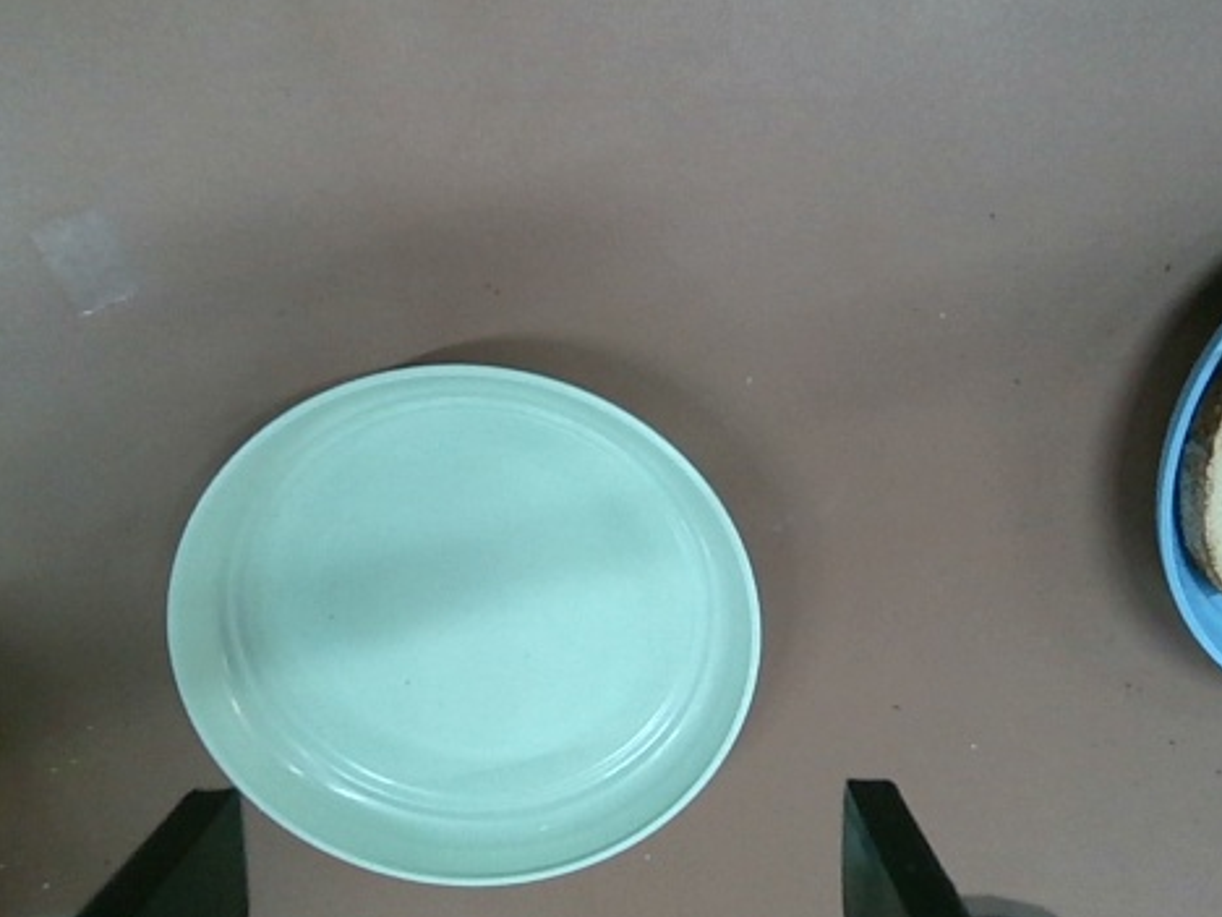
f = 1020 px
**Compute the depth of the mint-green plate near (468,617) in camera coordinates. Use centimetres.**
36.2

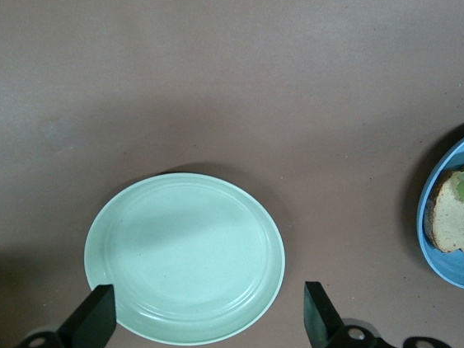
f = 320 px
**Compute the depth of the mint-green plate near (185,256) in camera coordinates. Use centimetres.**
34.0

